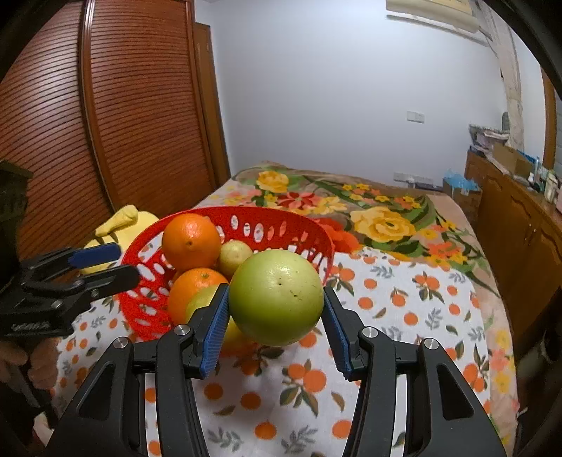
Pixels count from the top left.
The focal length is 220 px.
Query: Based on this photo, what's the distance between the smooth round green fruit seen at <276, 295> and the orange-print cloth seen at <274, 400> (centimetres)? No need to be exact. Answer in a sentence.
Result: The distance from the smooth round green fruit seen at <276, 295> to the orange-print cloth seen at <274, 400> is 16 cm.
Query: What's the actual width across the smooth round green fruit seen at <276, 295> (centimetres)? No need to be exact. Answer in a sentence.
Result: The true width of the smooth round green fruit seen at <276, 295> is 5 cm.
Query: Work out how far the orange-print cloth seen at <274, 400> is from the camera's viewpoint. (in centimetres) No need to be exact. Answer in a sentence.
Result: Relative to the camera, the orange-print cloth seen at <274, 400> sits at a depth of 17 cm.
